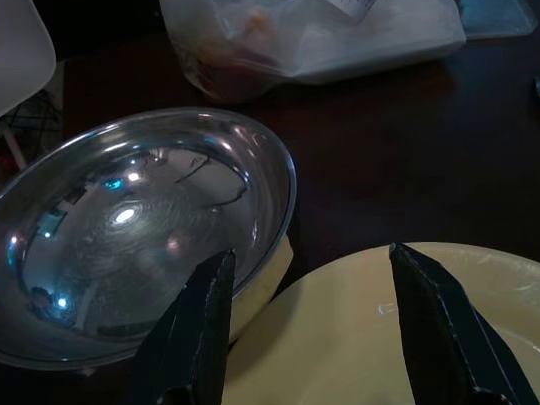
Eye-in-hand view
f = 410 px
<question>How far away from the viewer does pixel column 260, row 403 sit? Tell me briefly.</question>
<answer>Estimated at 0.183 meters.</answer>
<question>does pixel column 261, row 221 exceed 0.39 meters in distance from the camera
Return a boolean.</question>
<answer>false</answer>
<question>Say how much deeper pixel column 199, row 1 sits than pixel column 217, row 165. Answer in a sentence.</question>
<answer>My estimate is 0.113 meters.</answer>
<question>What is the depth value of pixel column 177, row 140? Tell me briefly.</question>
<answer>About 0.254 meters from the camera.</answer>
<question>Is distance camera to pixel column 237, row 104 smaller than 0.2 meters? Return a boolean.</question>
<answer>false</answer>
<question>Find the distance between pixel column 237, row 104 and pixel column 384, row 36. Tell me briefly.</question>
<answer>approx 0.145 meters</answer>
